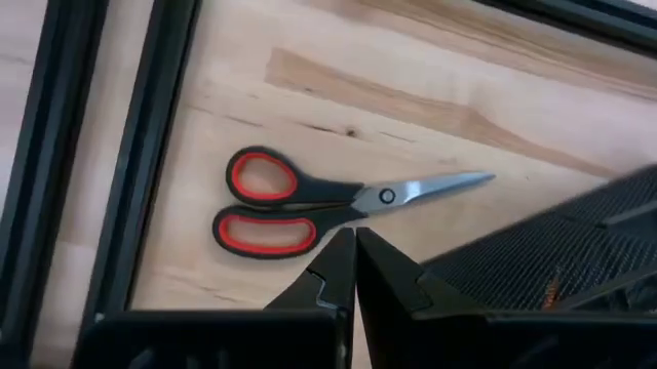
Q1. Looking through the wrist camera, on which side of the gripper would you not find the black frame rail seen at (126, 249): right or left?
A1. right

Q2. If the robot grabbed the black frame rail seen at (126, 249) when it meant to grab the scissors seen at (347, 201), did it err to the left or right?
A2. left

